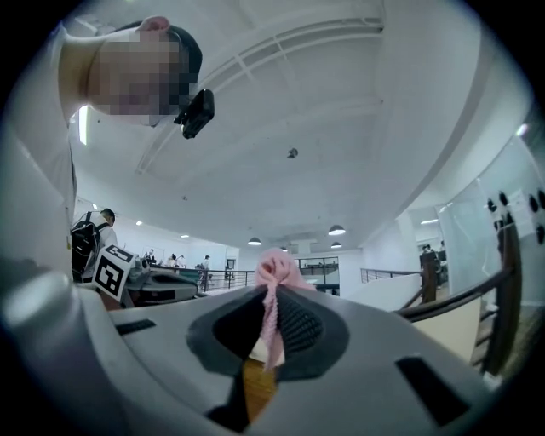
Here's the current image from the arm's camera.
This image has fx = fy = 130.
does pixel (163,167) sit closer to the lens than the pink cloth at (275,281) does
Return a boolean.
false
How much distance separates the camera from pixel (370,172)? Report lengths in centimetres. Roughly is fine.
268cm
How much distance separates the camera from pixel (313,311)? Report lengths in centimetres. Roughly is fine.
6cm
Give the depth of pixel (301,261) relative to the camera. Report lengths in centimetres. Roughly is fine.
703cm
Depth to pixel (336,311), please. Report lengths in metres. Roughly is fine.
0.06m
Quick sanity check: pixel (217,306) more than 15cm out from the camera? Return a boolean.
false
